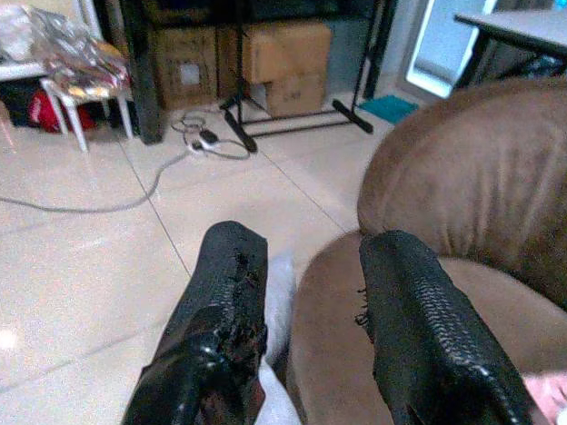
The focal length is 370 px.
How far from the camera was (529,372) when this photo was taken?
0.54 m

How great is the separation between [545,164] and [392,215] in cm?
26.4

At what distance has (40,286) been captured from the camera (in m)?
1.06

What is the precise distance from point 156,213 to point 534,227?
1116mm

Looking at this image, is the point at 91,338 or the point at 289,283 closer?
the point at 289,283

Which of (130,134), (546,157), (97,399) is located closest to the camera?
(546,157)

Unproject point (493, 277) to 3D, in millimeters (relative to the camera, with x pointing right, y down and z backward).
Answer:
(397, 122, -695)

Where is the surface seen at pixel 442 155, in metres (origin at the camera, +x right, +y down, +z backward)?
(0.274, -0.098, -0.634)

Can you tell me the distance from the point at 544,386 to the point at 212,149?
55.82 inches

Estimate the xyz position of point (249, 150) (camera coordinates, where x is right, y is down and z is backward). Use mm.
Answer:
(-151, -279, -1664)

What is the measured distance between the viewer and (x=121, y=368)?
90.2 centimetres

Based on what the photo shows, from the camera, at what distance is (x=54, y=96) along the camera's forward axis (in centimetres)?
157.4

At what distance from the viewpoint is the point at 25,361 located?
2.970 ft

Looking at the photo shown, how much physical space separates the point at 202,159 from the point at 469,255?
46.09 inches

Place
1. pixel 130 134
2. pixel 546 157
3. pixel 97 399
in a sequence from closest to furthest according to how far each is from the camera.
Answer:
pixel 546 157 → pixel 97 399 → pixel 130 134

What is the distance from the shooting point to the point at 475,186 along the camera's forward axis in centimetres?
65.0

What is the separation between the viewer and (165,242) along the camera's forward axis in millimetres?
1216

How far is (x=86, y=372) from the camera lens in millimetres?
891

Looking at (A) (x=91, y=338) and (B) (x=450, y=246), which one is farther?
(A) (x=91, y=338)

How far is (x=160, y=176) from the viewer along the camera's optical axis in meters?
1.48

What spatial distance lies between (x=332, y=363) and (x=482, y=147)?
1.438 feet
